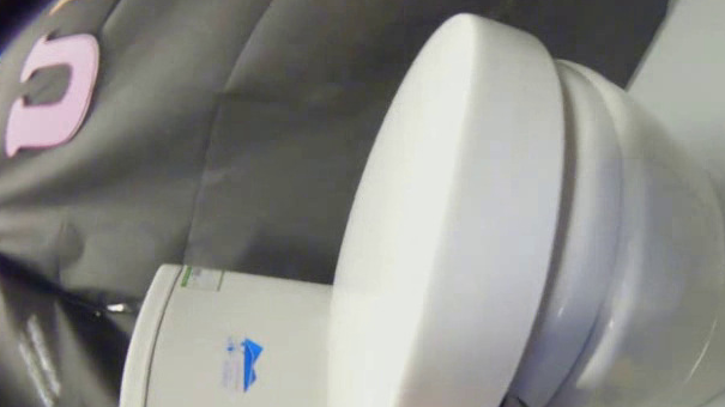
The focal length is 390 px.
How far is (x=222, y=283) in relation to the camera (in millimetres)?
586

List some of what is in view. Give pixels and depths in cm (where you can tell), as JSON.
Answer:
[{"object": "seat", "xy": [591, 249]}, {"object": "bowl", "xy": [666, 295]}, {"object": "tank", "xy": [237, 380], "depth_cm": 45.7}]

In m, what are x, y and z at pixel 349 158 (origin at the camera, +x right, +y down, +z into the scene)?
(-0.028, -0.094, 0.725)

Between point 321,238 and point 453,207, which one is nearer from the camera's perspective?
point 453,207

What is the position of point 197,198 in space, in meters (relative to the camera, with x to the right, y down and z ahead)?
(-0.340, -0.034, 0.753)

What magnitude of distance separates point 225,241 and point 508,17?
708mm

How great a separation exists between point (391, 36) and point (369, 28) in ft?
0.14

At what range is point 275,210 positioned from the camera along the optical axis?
765 millimetres

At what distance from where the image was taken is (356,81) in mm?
661

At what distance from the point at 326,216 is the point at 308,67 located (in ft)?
1.06

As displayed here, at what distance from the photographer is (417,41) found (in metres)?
0.63

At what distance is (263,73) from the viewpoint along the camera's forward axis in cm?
65.1

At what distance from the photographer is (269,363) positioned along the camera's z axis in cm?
48.8

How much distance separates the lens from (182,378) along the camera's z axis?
0.44 metres

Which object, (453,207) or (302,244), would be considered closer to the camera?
(453,207)

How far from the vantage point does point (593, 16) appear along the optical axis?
58.6 cm

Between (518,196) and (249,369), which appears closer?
(518,196)

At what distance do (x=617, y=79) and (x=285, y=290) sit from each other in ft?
2.48
